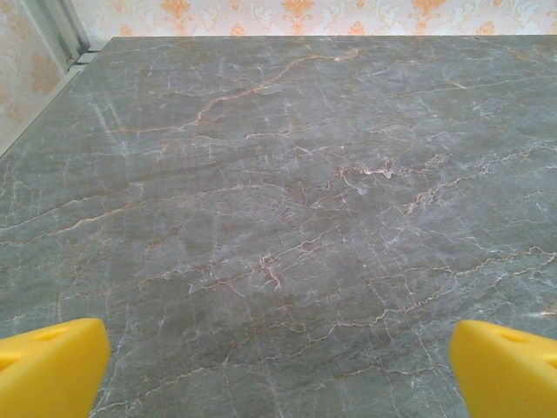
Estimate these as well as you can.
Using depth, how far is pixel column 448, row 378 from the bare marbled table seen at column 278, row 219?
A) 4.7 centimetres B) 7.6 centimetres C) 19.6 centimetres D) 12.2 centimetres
D) 12.2 centimetres
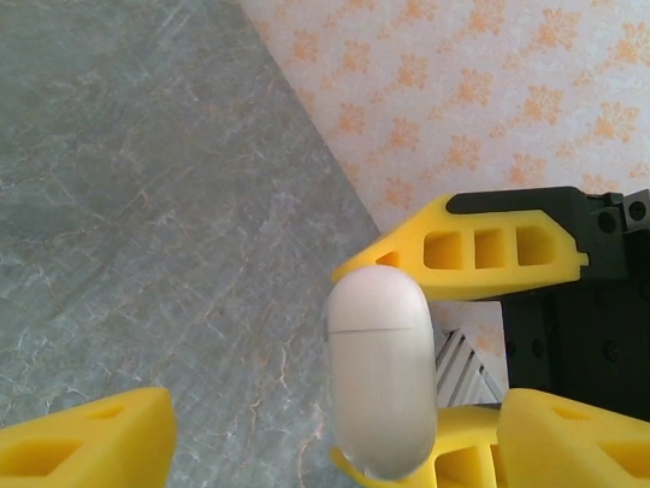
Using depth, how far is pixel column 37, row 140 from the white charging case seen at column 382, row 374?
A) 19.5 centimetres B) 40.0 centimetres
B) 40.0 centimetres
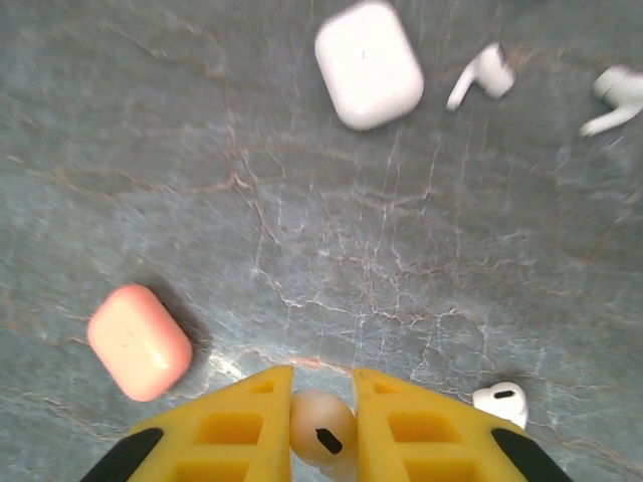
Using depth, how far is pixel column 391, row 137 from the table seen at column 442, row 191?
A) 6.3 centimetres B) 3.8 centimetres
B) 3.8 centimetres
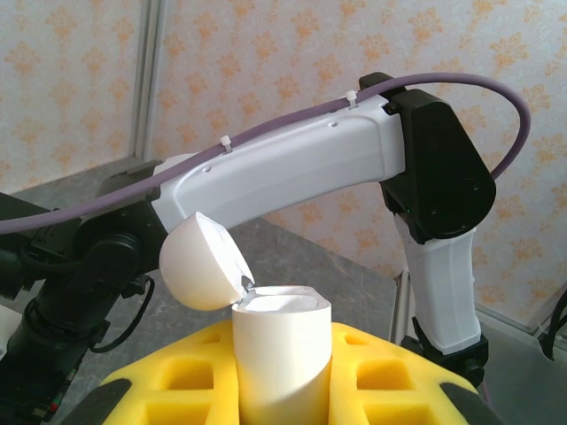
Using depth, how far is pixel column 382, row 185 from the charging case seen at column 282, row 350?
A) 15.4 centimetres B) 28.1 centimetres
B) 28.1 centimetres
